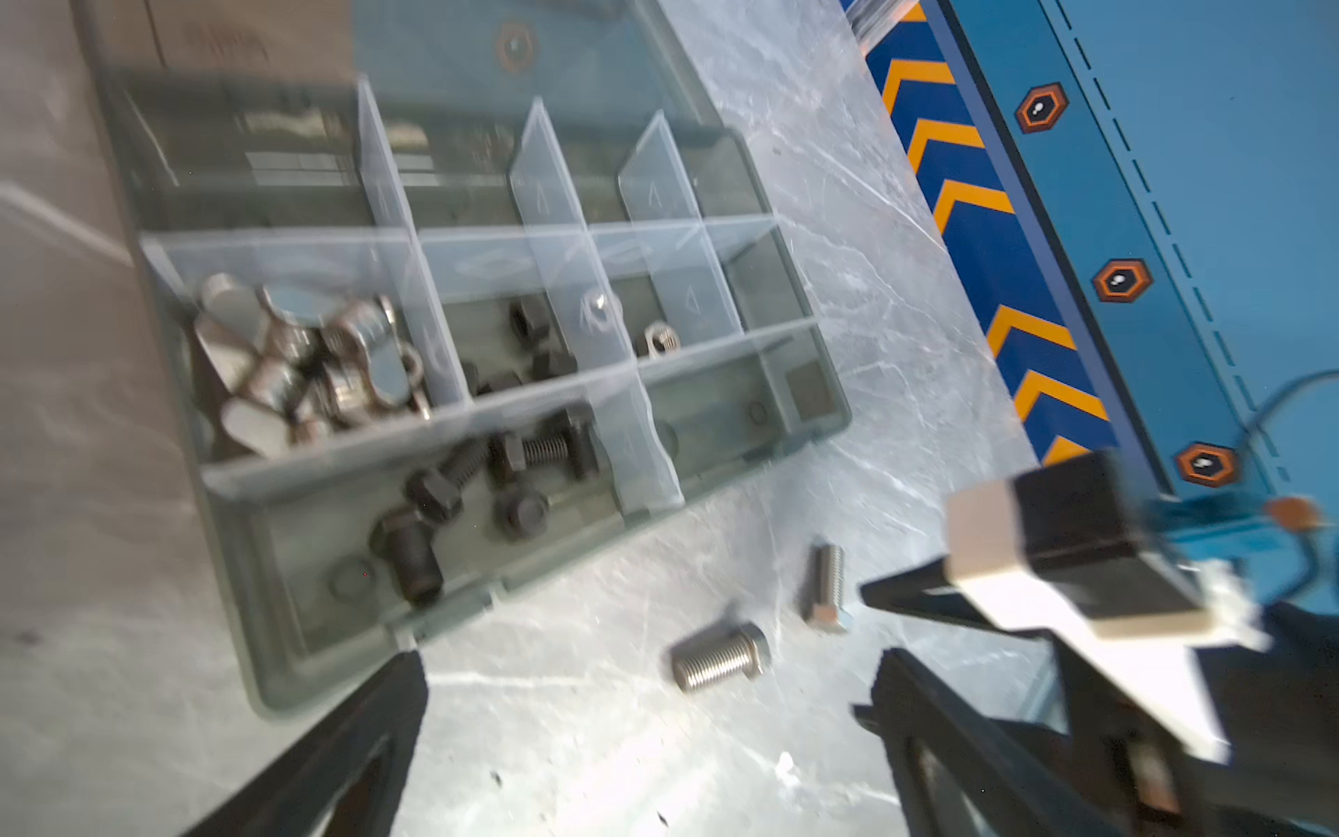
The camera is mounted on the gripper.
Input: With the camera at the origin and axes x right, y down, z forward, what are the coordinates of the black bolt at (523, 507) in centimeters?
Output: (-5.7, 4.0, 20.8)
Input: how far is the silver screw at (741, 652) from the camera along each axis (x right, y down, z forward)? give three numbers in centimeters.
Output: (4.7, 11.9, 24.7)
Input: Estimate the camera-relative 3D coordinates of the black hex nut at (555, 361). Units: centimeters. Axes: x right, y down, z forward.
Output: (-4.7, -2.2, 22.8)
